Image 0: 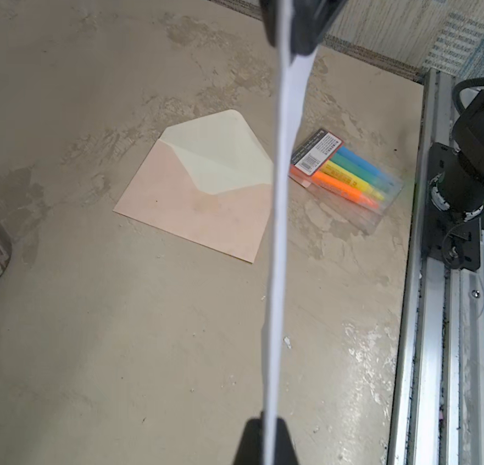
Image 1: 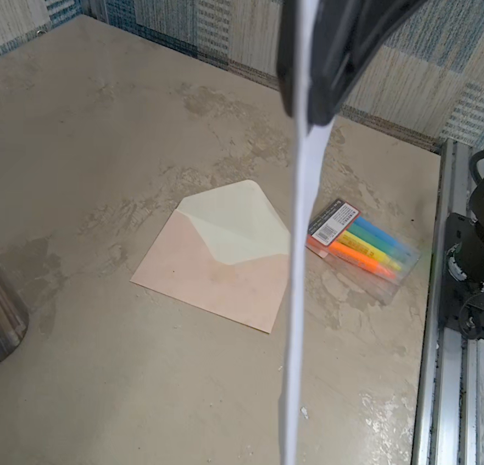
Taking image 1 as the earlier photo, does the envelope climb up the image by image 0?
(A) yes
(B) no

(A)

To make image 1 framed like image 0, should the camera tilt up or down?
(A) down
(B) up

(A)

